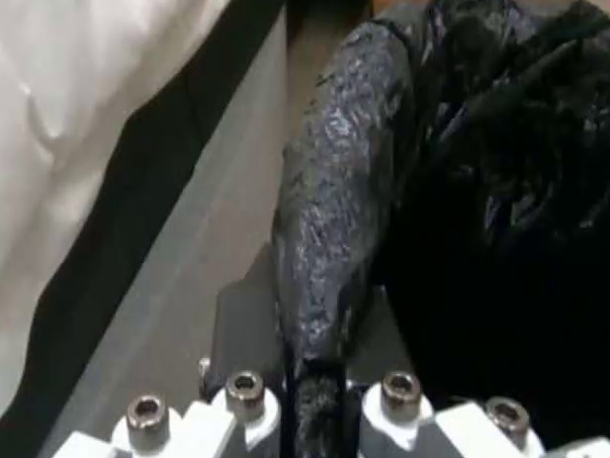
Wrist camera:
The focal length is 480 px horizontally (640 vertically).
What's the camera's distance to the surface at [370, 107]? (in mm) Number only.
131
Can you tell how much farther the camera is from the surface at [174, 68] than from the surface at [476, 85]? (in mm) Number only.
245
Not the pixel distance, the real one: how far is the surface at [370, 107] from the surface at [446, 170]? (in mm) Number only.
56
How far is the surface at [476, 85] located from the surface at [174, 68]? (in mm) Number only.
307
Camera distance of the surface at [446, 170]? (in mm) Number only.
176
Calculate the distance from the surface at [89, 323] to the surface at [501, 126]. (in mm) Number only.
313
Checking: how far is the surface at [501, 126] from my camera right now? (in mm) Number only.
178
